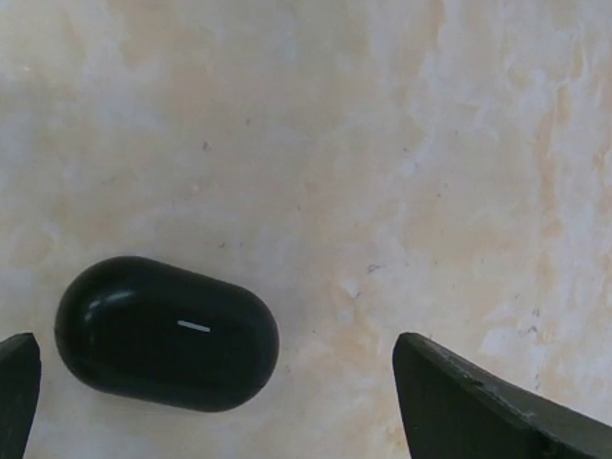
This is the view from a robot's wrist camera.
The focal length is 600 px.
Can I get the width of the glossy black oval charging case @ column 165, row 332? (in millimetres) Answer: 38 millimetres
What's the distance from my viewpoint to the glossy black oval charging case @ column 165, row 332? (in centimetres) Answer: 16.4 centimetres
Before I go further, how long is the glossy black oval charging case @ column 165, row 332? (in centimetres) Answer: 6.6 centimetres
